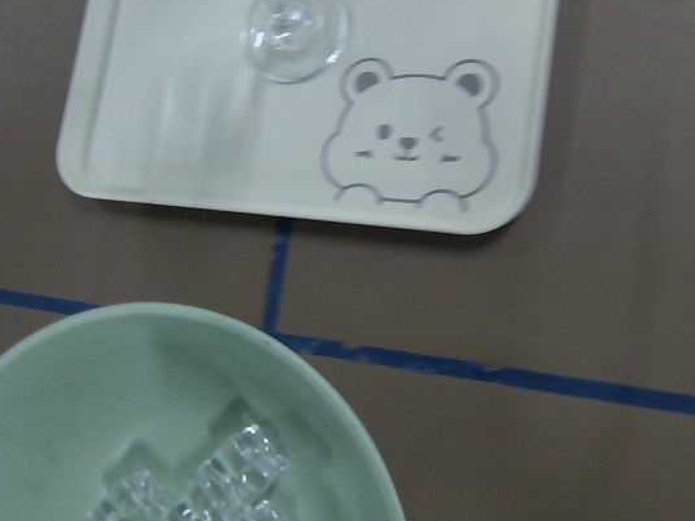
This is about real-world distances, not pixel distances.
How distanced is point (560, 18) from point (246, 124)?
186mm

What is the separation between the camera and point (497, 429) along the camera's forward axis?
30.1 cm

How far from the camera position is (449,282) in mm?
315

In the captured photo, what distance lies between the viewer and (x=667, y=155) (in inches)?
11.50

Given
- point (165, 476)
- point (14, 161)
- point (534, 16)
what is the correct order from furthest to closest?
point (14, 161) → point (534, 16) → point (165, 476)

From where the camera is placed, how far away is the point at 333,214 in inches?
13.08

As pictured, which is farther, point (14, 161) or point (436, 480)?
point (14, 161)

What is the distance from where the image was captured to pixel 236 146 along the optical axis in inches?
13.88

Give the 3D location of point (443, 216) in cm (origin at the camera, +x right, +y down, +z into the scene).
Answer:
(5.1, -2.4, 31.8)

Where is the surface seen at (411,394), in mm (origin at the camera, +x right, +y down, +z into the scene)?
(33, 70, 314)

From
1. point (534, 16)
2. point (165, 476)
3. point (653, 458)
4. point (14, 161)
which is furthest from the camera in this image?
point (14, 161)

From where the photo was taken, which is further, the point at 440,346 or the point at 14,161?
the point at 14,161

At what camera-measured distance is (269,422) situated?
18.9 cm

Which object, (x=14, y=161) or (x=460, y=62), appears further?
(x=14, y=161)

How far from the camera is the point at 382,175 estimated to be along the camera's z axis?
0.328m

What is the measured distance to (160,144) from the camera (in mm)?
367

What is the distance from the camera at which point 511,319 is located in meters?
0.305

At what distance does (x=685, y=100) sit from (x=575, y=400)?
0.159 m

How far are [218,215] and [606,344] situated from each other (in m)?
0.224

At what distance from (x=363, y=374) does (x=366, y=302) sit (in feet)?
0.127

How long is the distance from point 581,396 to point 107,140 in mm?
315

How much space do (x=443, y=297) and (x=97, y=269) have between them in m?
0.214

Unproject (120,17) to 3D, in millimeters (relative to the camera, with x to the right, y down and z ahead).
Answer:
(-149, -160, 386)
